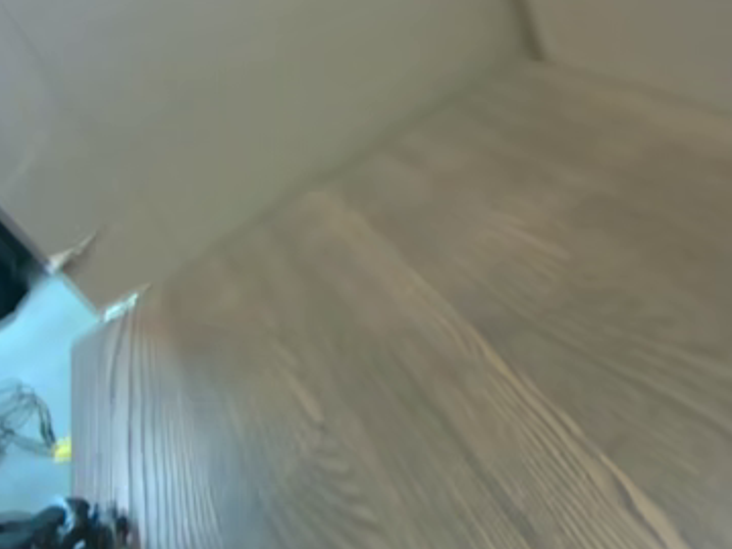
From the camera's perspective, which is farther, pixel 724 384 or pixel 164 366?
pixel 164 366

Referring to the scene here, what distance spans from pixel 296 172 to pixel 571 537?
0.711 meters

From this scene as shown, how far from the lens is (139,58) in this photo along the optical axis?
0.877m

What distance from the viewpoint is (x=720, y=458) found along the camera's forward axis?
0.409 metres

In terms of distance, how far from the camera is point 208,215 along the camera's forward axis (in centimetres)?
98.5

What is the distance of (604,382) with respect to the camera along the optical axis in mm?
500

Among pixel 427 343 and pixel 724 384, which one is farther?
pixel 427 343

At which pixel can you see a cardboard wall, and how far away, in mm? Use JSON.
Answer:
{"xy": [211, 72], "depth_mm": 912}

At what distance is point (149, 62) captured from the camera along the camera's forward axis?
0.882m

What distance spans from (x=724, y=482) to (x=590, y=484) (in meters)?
0.088

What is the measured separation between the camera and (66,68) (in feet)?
2.803

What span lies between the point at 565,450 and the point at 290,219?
1.952 feet

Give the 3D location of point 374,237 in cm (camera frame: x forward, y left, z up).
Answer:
(82.6, -1.3, 4.5)

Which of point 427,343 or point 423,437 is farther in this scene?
point 427,343

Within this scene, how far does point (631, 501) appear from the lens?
0.417 meters

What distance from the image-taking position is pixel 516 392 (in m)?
0.534

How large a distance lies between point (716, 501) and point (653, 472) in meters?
0.045

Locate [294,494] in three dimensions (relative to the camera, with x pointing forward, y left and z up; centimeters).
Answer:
(56.4, 5.8, -18.6)
